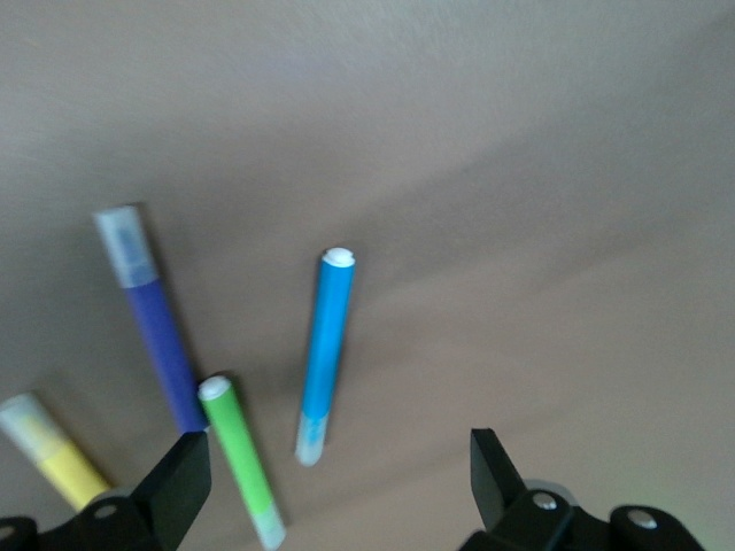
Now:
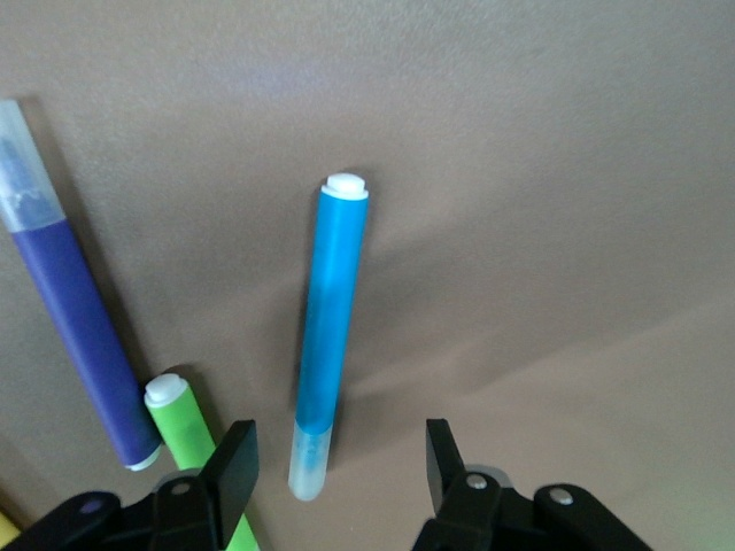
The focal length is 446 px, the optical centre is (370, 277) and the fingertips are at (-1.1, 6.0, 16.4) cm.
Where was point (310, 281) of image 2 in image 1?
[314, 317]
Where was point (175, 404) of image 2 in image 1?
[220, 398]
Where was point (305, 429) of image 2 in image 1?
[309, 416]
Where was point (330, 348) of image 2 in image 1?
[326, 365]
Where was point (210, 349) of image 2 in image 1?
[246, 359]
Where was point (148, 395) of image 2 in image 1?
[201, 392]
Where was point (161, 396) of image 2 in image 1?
[210, 392]
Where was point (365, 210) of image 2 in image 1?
[352, 272]
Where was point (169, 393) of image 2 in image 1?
[216, 390]
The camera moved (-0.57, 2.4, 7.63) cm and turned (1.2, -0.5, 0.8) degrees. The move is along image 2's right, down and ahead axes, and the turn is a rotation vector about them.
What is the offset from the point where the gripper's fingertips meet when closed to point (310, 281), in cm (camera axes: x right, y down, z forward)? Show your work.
Same point in image 1: (314, 317)
Lens distortion: small
With the camera's turn undone = (314, 317) rotated by (-1.2, 0.5, -0.8) degrees = (318, 327)
Disparity in y = 327 - 281 = 46 px
Pixels from centre = 327 - 277 = 50 px
Depth = (focal length · move down - pixels from centre · move ahead) / disparity = (446 · 2.4 - 50 · 7.63) / 46 = (1070.4 - 381.5) / 46 = 688.9 / 46 = 15.0 cm
Right of the camera = (x - centre x) · depth / focal length = (310 - 370) · 15.0 / 446 = -2.0 cm
Down from the camera = (y - centre y) · depth / focal length = (281 - 277) · 15.0 / 446 = 0.1 cm
From the fingertips = (right, down, depth) - fingertips = (-2.0, 0.1, 15.0) - (-1.1, 6.0, 16.4) = (-0.9, -5.9, -1.4) cm
If I closed now, would that point be between the fingertips? no
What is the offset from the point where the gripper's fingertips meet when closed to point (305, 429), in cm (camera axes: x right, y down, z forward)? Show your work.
Same point in image 1: (309, 416)
Lens distortion: small
With the camera's turn undone = (309, 416) rotated by (-1.2, 0.5, -0.8) degrees = (315, 427)
Disparity in x = 315 - 305 = 10 px
Pixels from centre = 315 - 370 = -55 px
Depth = (focal length · move right - pixels from centre · move ahead) / disparity = (446 · (-0.57) - (-55) · 7.63) / 10 = (-254.22 - (-419.65)) / 10 = 165.43 / 10 = 16.5 cm
Right of the camera = (x - centre x) · depth / focal length = (305 - 370) · 16.5 / 446 = -2.4 cm
Down from the camera = (y - centre y) · depth / focal length = (429 - 277) · 16.5 / 446 = 5.6 cm
From the fingertips = (right, down, depth) - fingertips = (-2.4, 5.6, 16.5) - (-1.1, 6.0, 16.4) = (-1.3, -0.4, 0.1) cm
If I closed now, would that point be between the fingertips? yes
